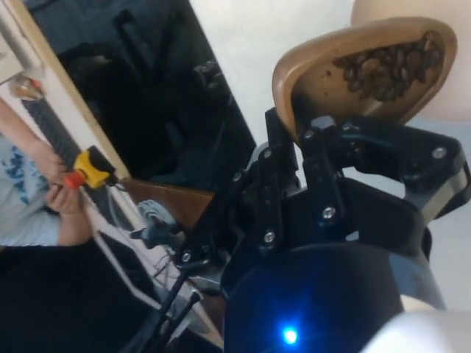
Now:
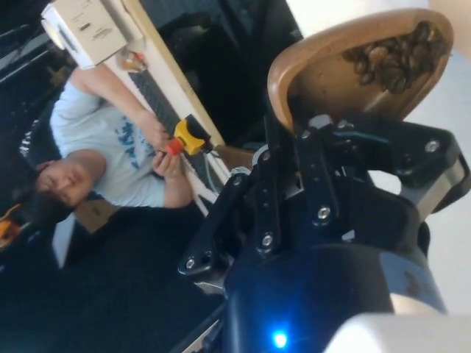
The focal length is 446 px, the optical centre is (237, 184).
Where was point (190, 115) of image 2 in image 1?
[93, 146]
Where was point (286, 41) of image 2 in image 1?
[190, 77]
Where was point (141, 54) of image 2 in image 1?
[38, 82]
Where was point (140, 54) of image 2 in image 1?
[36, 81]
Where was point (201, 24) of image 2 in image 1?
[104, 54]
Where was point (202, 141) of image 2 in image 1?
[106, 174]
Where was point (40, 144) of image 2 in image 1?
out of view
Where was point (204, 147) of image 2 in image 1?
[109, 180]
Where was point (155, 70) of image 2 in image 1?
[53, 99]
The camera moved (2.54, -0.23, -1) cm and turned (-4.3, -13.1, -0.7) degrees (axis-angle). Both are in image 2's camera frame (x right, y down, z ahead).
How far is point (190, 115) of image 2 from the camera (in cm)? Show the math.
Match in image 1: (93, 146)
Lens distortion: small
Corrected for the turn = (93, 146) rotated by (4.3, 13.1, 0.7) degrees = (199, 113)
Shift in x = 199 − 190 = 9 px, too small to triangulate
Estimated depth ≈ 111.1 cm
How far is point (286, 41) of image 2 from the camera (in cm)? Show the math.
Match in image 1: (190, 77)
Lens distortion: small
Corrected for the turn = (190, 77) rotated by (4.3, 13.1, 0.7) degrees = (294, 40)
Shift in x = 294 − 286 = 8 px, too small to triangulate
Estimated depth ≈ 161.2 cm
